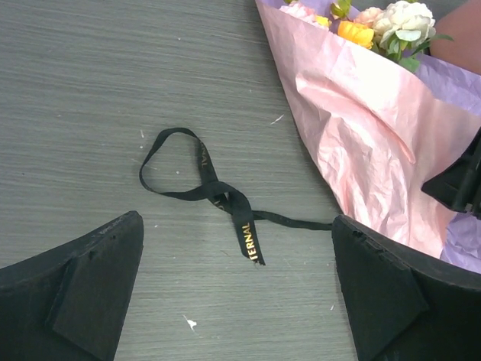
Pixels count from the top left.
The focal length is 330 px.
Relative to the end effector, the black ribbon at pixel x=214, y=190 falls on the left.
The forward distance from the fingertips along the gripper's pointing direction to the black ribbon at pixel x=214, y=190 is 182 millimeters.
